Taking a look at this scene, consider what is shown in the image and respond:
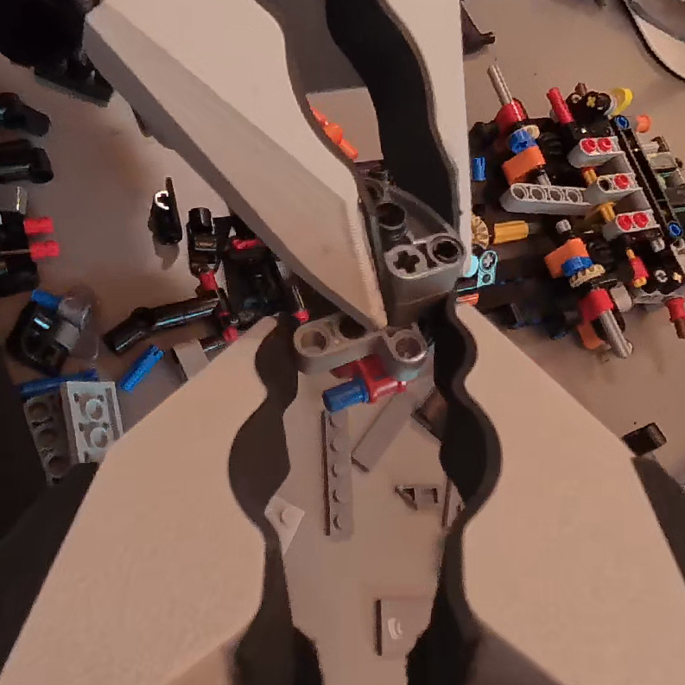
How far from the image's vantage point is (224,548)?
3.10 inches

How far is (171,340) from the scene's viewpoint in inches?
8.60

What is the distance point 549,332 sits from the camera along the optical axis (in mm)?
261

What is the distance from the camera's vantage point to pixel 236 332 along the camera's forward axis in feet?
0.725

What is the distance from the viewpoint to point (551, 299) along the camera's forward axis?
0.263 metres

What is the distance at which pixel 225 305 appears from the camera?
220 mm
